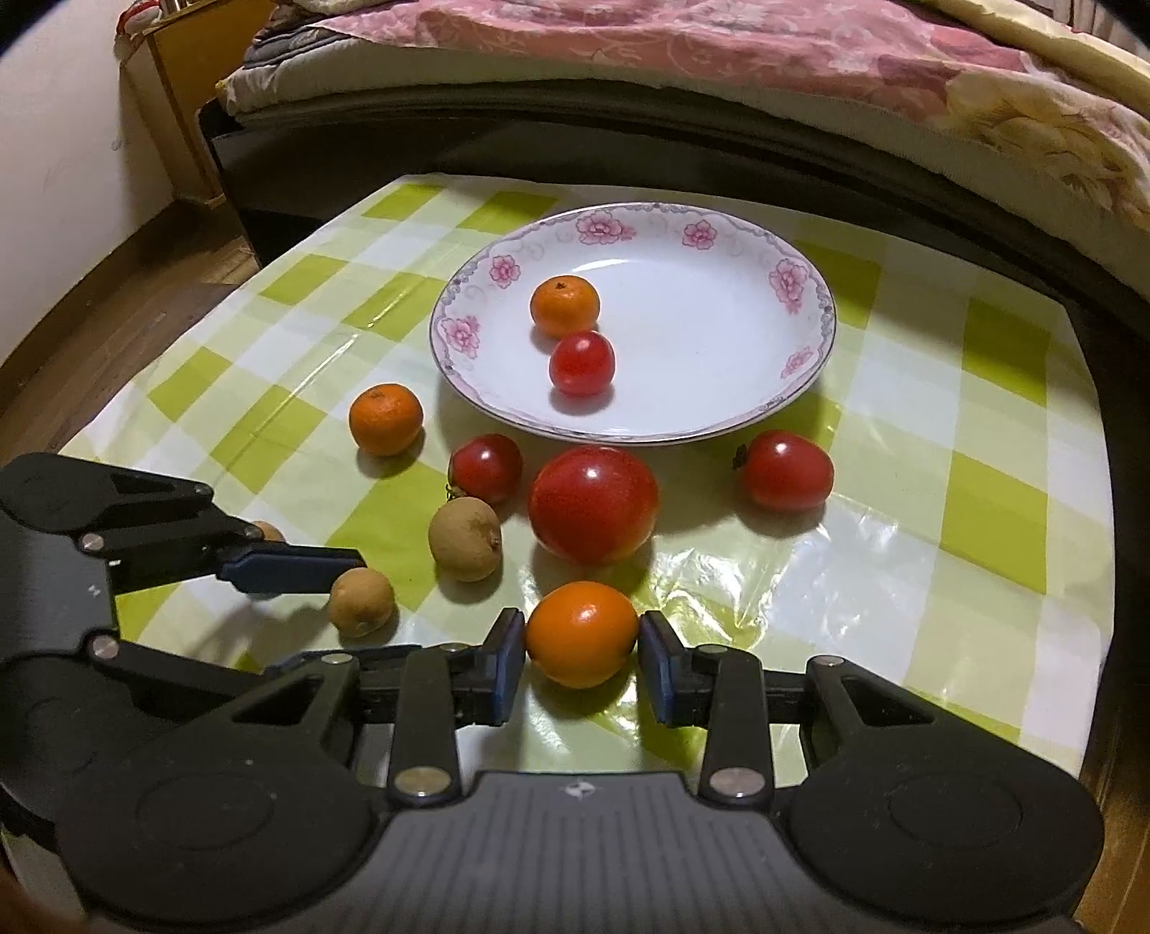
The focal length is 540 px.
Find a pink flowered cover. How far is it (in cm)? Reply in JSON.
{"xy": [719, 51], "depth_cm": 20.1}
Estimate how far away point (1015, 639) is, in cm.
14.6
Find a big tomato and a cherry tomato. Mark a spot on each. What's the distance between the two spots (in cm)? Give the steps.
Big tomato: pixel (594, 503), depth ≈ 16.4 cm
Cherry tomato: pixel (582, 363), depth ≈ 20.8 cm
Gap across the image ≈ 5.5 cm
Depth gap = 20.8 - 16.4 = 4.4 cm
Straight-line distance = √(gap across the image² + depth gap²) = √(5.5² + 4.4²) = 7.0 cm
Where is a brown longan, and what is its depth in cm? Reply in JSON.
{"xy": [361, 600], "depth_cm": 16.8}
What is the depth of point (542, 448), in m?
0.22
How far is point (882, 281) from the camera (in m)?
0.25
